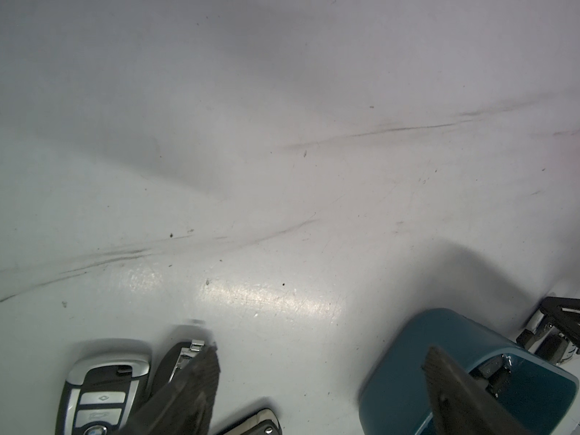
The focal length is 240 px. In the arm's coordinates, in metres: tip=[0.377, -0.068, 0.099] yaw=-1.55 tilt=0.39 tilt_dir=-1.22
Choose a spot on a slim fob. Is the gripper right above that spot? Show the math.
Slim fob: pixel (107, 379)
Spot straight below the gripper: (269, 256)
Gap right in the picture ≈ -0.101 m
Gap up in the picture ≈ -0.053 m
Picture right, in the arm's axes = (cos(yaw), sin(yaw)) = (cos(-1.55), sin(-1.55)) = (0.021, -1.000)
Picture up, in the arm's axes = (-sin(yaw), cos(yaw)) = (1.000, 0.021)
Move = gap right · picture right + gap up · picture up = -0.101 · (0.021, -1.000) + (-0.053) · (1.000, 0.021) = (-0.055, 0.100) m
New position = tip + move = (0.377, -0.068) + (-0.055, 0.100) = (0.322, 0.032) m
Length of the move = √((-0.055)² + 0.100²) = 0.114 m
Lined up (within 0.02 m)? 0.114 ≥ 0.02, so no
